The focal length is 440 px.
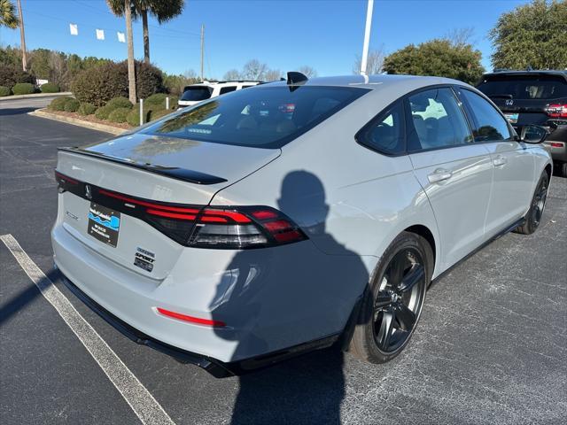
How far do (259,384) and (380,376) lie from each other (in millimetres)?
688

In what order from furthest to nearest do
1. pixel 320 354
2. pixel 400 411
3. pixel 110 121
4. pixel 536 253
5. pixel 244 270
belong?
pixel 110 121 > pixel 536 253 > pixel 320 354 > pixel 400 411 > pixel 244 270

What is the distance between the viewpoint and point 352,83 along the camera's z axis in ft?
9.45

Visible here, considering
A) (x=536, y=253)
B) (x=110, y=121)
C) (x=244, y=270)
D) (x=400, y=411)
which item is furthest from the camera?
(x=110, y=121)

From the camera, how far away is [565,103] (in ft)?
23.1

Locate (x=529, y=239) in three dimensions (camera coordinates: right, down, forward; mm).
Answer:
(2729, 300, 4887)

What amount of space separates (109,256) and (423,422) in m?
1.76

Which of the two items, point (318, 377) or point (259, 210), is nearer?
point (259, 210)

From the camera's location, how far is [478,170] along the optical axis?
313cm

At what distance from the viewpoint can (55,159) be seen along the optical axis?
943cm

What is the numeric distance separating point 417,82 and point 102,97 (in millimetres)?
20926

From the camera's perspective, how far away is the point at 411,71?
26.0m

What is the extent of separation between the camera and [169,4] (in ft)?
84.1

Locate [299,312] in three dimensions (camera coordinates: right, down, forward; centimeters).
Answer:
(7, 44, 194)

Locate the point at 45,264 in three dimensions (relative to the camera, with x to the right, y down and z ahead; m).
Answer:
(-2.15, 0.47, 3.97)

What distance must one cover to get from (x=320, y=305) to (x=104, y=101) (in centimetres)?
2162

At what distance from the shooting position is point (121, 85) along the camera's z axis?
21594 millimetres

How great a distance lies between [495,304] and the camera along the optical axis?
3379 millimetres

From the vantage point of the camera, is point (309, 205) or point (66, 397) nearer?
point (309, 205)

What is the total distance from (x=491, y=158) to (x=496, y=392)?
174cm

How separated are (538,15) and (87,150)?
84.1 feet

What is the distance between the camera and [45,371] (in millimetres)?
2518
